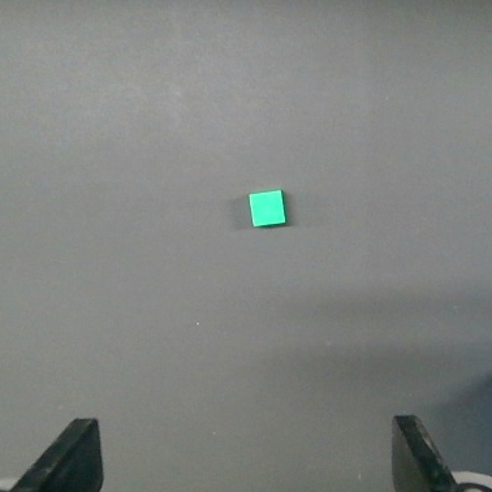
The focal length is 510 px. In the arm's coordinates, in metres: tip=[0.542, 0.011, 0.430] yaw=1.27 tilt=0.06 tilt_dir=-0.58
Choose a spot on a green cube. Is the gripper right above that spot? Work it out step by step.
Green cube: at (266, 210)
Going straight down, the gripper lands at: (277, 258)
Gap right in the image ~ -0.011 m
Gap up in the image ~ 0.058 m
Image right, in the arm's axes = (cos(yaw), sin(yaw)) = (cos(1.27), sin(1.27)) = (0.296, 0.955)
Image up, in the arm's axes = (-sin(yaw), cos(yaw)) = (-0.955, 0.296)
Move = gap right * image right + gap up * image up = -0.011 * (0.296, 0.955) + 0.058 * (-0.955, 0.296) = (-0.059, 0.007) m
Goal = tip + move = (0.542, 0.011) + (-0.059, 0.007) = (0.483, 0.018) m
Distance to move = sqrt((-0.059)**2 + 0.007**2) = 0.059 m
Lined up (within 0.02 m)? 0.059 >= 0.02, so no
